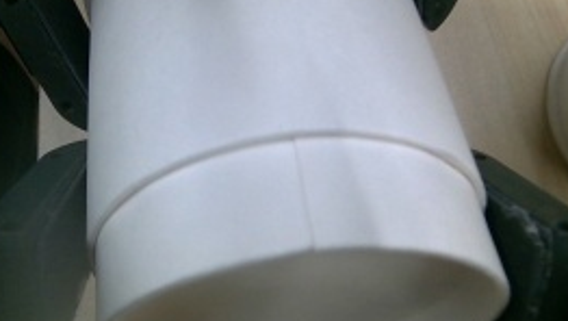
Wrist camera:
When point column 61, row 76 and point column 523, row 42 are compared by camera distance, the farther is point column 523, row 42.
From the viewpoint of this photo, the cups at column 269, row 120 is 2.2 inches away.
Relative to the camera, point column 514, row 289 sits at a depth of 3.0 inches.
